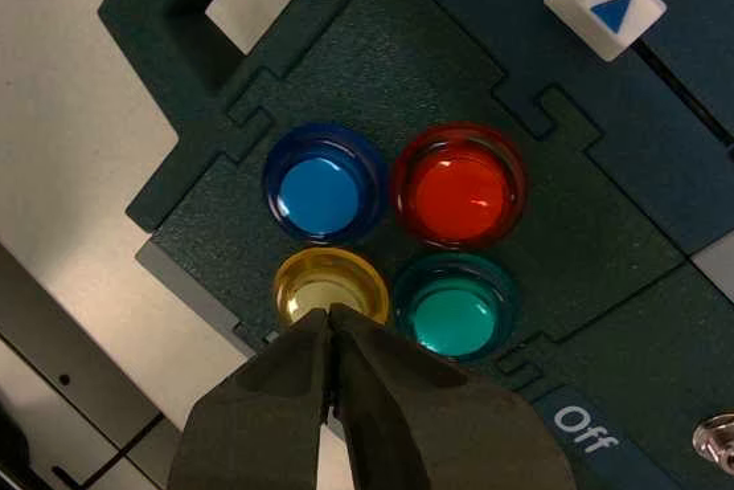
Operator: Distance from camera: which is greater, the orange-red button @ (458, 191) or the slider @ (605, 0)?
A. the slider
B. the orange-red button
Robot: B
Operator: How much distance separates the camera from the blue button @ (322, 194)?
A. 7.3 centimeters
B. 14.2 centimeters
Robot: B
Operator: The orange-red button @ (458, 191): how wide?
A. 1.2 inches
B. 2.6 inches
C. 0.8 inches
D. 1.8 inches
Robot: A
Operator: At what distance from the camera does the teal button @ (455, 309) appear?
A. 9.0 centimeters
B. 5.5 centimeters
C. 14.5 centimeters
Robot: C
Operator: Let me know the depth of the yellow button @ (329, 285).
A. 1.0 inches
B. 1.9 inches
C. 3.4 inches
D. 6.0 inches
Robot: D
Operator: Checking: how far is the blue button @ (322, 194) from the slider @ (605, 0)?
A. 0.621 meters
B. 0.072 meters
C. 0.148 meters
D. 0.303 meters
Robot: B
